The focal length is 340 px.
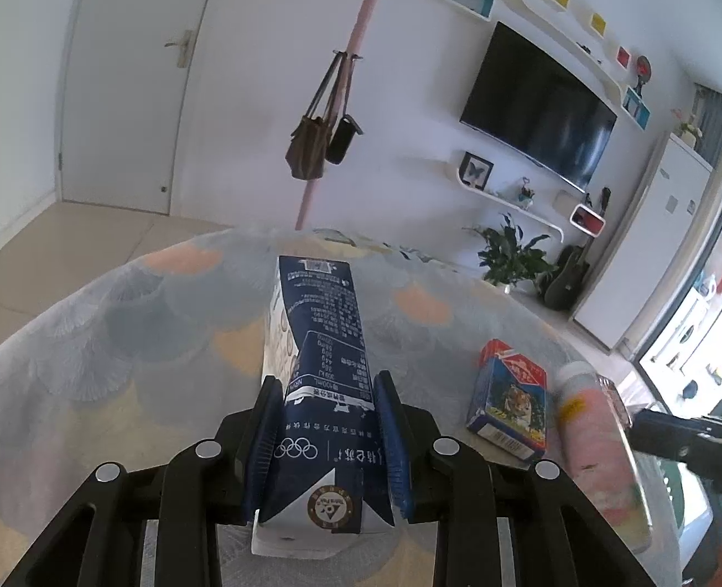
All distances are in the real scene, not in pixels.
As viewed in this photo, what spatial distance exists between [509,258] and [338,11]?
1.548m

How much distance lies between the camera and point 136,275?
19.3 cm

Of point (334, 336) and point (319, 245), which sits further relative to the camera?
point (319, 245)

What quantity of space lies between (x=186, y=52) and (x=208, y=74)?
6.75 inches

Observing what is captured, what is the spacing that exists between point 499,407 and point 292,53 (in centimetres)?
162.6

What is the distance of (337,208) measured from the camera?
178.7cm

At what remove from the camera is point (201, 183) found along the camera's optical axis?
157.4 centimetres

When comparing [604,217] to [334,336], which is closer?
[334,336]

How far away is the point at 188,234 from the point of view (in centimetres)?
156.5

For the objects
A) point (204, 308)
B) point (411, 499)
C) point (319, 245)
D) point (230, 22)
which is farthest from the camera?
point (230, 22)

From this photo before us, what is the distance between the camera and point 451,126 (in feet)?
5.187

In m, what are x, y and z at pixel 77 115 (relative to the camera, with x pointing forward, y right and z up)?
(1.155, -1.482, 0.979)

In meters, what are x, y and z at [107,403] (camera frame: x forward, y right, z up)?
(0.124, -0.121, -0.053)

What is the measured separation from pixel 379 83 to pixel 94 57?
1.485 meters

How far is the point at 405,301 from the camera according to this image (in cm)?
29.0

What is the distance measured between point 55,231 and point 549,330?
199.3 cm

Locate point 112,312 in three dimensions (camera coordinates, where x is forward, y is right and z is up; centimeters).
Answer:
(16.3, -14.6, -1.1)

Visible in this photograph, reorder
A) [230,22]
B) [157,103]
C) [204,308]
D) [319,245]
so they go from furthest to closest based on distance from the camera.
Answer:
[157,103]
[230,22]
[319,245]
[204,308]

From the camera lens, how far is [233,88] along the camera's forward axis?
131.1cm

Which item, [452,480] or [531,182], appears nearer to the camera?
[452,480]

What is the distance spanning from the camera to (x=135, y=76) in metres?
1.140

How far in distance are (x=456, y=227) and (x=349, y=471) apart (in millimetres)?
2009

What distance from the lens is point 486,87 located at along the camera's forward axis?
4.660 feet
